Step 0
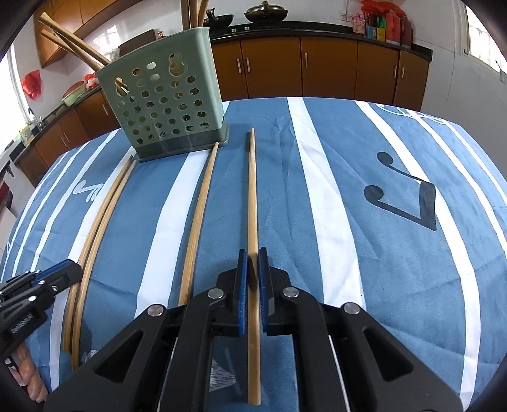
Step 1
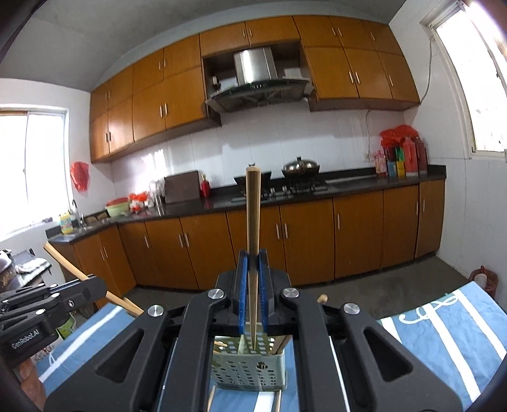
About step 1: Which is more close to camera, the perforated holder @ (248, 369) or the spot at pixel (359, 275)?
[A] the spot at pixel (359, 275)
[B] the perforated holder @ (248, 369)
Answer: [B] the perforated holder @ (248, 369)
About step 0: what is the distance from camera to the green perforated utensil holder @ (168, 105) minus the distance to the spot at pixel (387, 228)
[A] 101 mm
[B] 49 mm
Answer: [B] 49 mm
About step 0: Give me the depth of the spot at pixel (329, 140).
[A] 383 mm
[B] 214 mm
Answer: [B] 214 mm
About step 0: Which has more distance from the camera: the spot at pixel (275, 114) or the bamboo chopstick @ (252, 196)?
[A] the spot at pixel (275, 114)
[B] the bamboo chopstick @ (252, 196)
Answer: [A] the spot at pixel (275, 114)
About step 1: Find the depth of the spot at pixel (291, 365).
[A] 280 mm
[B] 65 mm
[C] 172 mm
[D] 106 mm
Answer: [A] 280 mm
